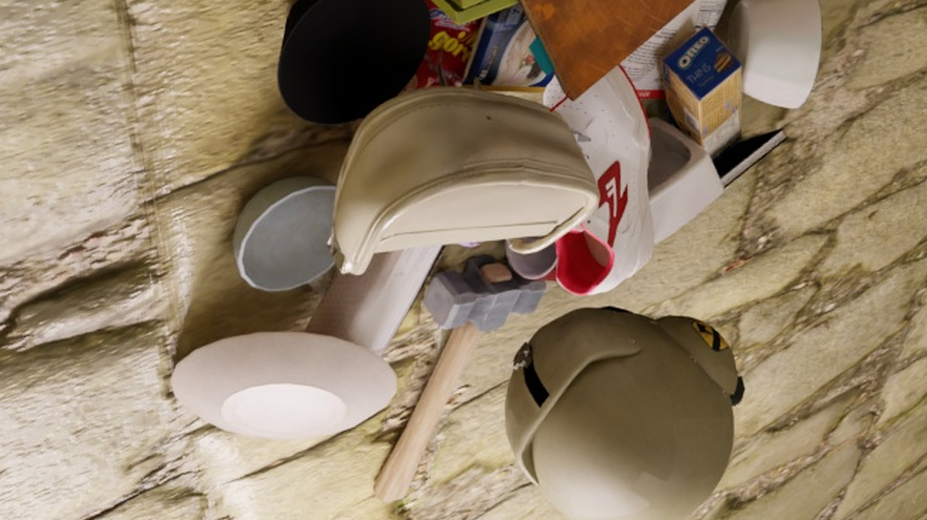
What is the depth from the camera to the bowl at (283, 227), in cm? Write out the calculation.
Edges: (286, 177), (286, 291)
Physical span parallel to the image plane ~ 9.1 cm
Span in the image = 291 - 177 = 114 px
Focal length ~ 1310 px
Depth = focal length * physical span / span in the image = 1310 * 9.1 / 114 = 104.6 cm
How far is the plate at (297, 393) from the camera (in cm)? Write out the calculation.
Edges: (172, 386), (396, 386)
Physical span parallel to the image plane ~ 19.1 cm
Span in the image = 396 - 172 = 224 px
Depth = focal length * physical span / span in the image = 1310 * 19.1 / 224 = 111.7 cm
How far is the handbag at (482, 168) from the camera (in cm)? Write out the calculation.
Edges: (333, 213), (595, 178)
Physical span parallel to the image plane ~ 20.8 cm
Span in the image = sqrt((595 - 333)**2 + (213 - 178)**2) = 264 px
Depth = focal length * physical span / span in the image = 1310 * 20.8 / 264 = 103.2 cm
